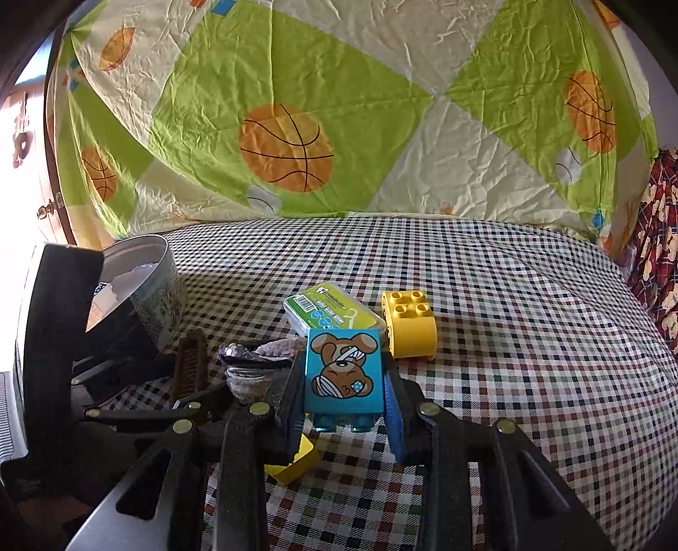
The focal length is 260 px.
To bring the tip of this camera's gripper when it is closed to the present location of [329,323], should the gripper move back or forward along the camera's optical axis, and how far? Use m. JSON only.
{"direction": "forward", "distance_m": 0.064}

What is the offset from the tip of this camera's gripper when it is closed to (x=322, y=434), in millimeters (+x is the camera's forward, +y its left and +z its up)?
(15, 13, -52)

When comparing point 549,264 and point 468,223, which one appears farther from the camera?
point 468,223

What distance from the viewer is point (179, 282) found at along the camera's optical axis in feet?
0.829

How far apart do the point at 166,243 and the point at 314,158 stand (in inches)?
9.93

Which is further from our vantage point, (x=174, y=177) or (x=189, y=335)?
(x=174, y=177)

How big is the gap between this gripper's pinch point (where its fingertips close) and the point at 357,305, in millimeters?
84

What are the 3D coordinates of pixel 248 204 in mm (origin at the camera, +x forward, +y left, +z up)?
(450, 177, 165)

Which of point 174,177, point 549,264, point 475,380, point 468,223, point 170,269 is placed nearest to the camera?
point 475,380

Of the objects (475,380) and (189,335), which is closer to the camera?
(475,380)

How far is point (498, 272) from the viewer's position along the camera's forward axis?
0.920ft

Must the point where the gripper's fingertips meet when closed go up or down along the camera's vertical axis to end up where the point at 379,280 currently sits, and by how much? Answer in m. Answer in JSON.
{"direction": "up", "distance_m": 0.049}

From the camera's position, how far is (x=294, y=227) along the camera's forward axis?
0.414 meters

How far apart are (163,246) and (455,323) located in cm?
35.8

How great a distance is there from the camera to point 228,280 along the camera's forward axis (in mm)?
302

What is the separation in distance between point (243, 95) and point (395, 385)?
440 millimetres

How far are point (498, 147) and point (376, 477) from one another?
17.30 inches

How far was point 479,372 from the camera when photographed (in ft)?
0.562

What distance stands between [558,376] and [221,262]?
41.6 cm

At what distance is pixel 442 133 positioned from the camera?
1.036 feet

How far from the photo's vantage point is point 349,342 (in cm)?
11.0

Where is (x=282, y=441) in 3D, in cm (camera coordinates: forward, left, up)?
(6.7, 1.8, -4.5)

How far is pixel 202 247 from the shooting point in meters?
0.396

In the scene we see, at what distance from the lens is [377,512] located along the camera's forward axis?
101 mm

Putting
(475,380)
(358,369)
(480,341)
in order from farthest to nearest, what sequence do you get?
(480,341) > (475,380) > (358,369)

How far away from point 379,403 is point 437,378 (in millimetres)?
98

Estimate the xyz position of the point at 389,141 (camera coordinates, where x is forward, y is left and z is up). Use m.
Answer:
(0.340, -0.070, 0.225)
